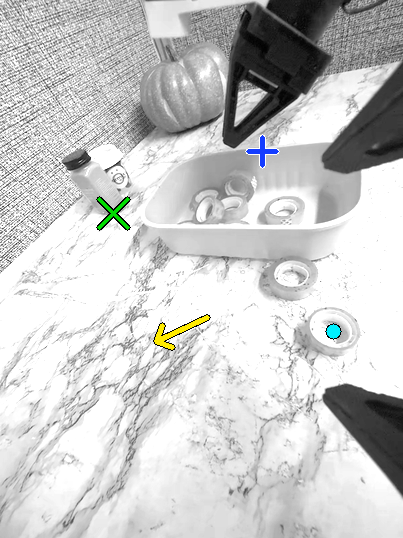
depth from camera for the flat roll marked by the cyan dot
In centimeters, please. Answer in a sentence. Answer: It's about 20.2cm away.
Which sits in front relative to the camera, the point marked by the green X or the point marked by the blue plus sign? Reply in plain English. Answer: Looks like the point marked by the blue plus sign.
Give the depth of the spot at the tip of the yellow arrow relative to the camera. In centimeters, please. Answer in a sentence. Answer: It's about 24.3cm away.
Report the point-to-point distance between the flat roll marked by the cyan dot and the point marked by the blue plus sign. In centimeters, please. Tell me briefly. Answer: Around 24.3cm.
